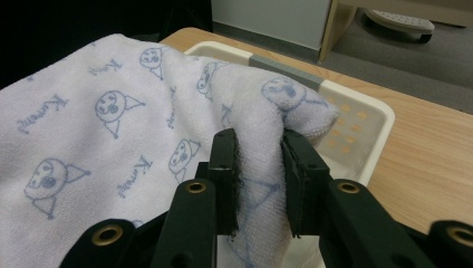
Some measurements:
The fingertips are 133 mm off the table.
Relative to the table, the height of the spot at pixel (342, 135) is 40 mm.
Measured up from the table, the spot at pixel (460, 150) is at 0 mm.
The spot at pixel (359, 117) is 67 mm above the table.
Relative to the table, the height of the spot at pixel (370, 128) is 62 mm.
